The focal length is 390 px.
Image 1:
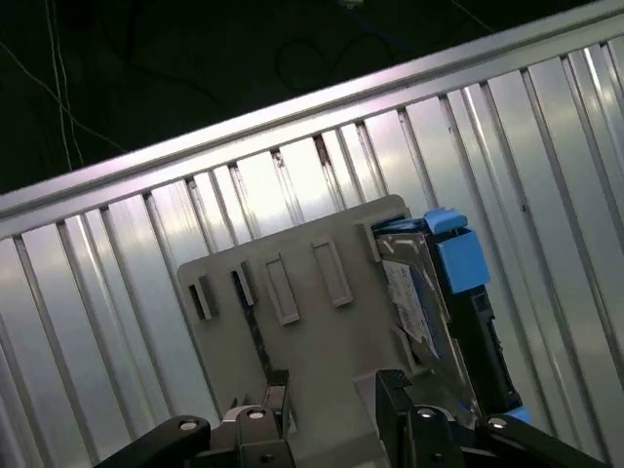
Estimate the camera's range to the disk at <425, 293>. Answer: Roughly 215 mm from the viewpoint.
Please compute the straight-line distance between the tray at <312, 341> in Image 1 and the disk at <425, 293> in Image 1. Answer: It comes to 143 mm.
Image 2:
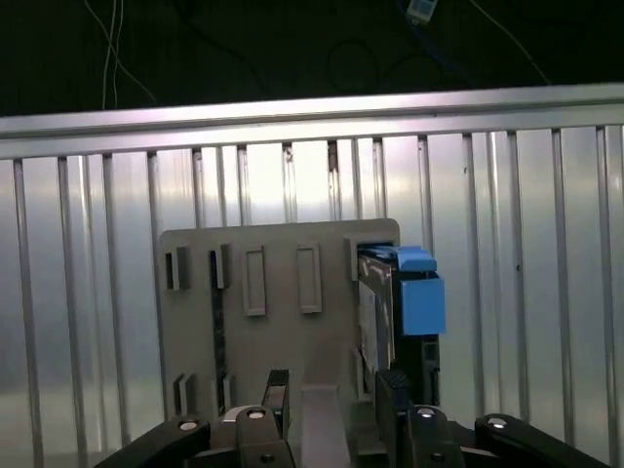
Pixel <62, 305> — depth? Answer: It's roughly 336 mm from the lens.
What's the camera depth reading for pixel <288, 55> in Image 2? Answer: That's 1133 mm.
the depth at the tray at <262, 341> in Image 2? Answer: Somewhere near 328 mm.
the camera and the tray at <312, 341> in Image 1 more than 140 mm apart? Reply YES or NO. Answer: YES.
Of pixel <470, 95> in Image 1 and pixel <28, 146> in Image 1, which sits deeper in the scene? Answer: It's pixel <28, 146> in Image 1.
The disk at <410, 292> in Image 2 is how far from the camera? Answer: 179 mm.
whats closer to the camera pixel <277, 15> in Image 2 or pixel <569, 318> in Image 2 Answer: The nearer one is pixel <569, 318> in Image 2.
